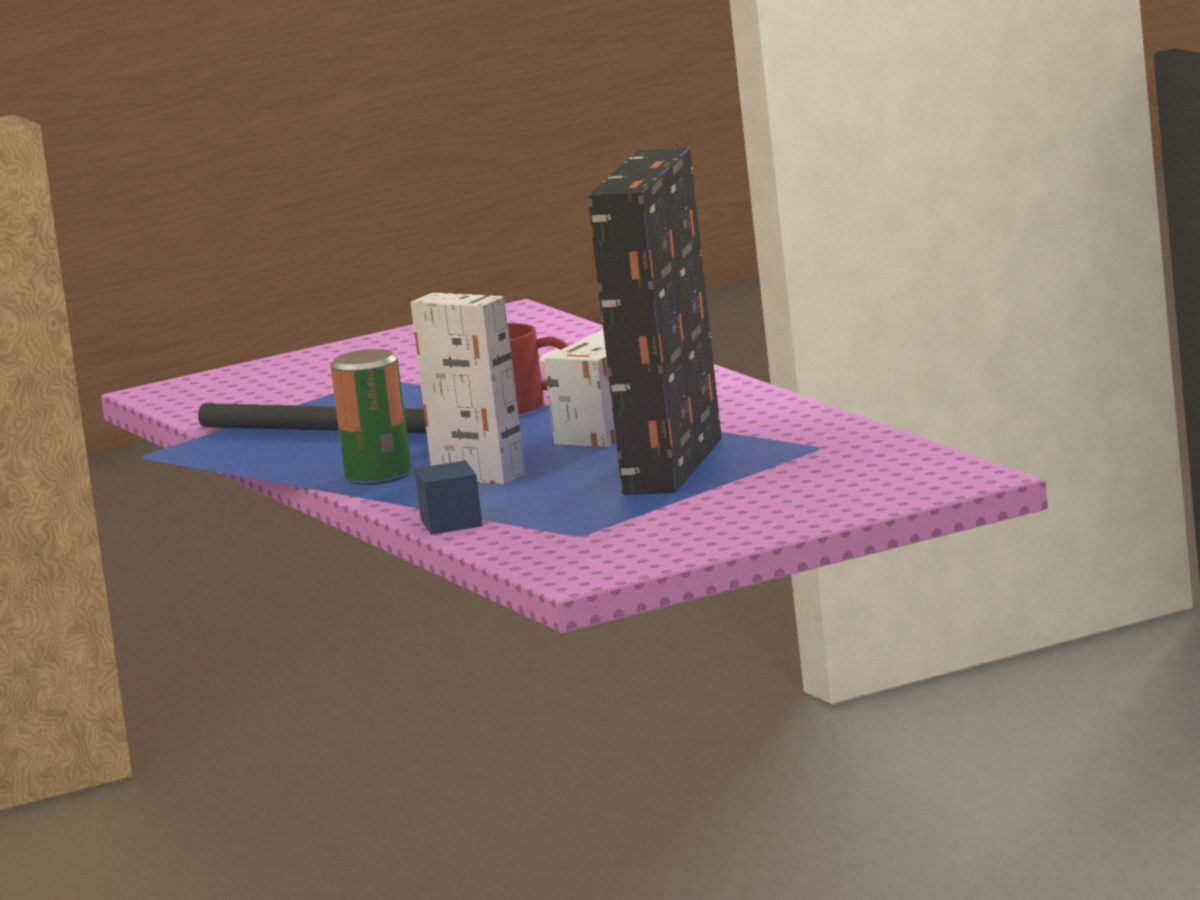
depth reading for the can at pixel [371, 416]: 5.3 metres.
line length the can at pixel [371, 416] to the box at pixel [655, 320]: 0.3 metres.
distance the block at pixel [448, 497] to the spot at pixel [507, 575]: 0.2 metres.
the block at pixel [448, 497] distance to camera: 5.1 metres.
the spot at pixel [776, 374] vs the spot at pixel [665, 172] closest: The spot at pixel [665, 172].
